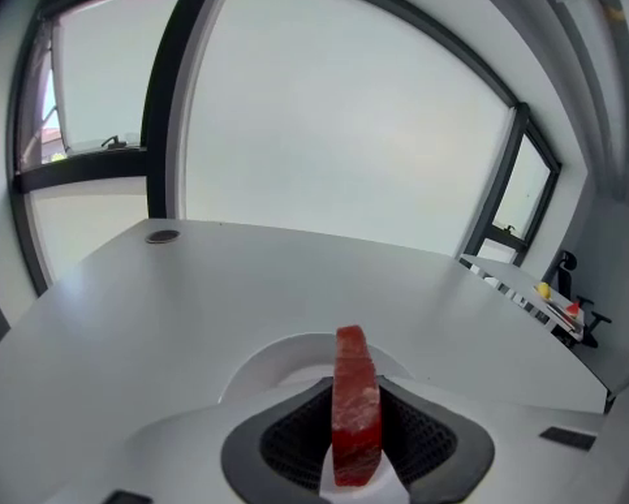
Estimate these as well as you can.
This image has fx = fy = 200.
Give me the depth of pixel [339, 110]. Answer in a sentence.
That's 0.695 meters.
How much is the distance from pixel [214, 304] to pixel [447, 289]? Answer in a sentence.
The distance is about 0.436 meters.
Estimate how far from the lens pixel [447, 289] is. Tell me briefly.
Roughly 0.363 meters.
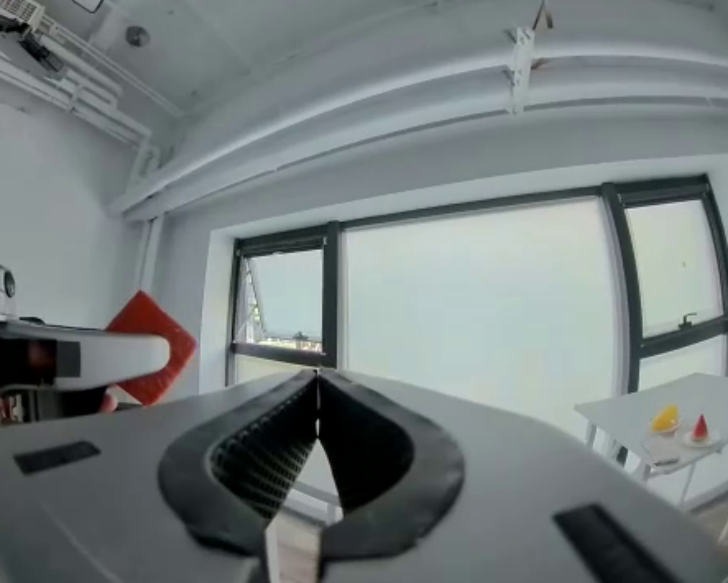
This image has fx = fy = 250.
Give me the depth of pixel [424, 192]. Answer in a sentence.
That's 1.167 meters.
How much is the distance from pixel [265, 188] to pixel [510, 257]? Answer in a sentence.
The distance is about 1.522 meters.
Estimate how far from the lens pixel [170, 184] is. Tell me briefly.
Roughly 1.331 meters.
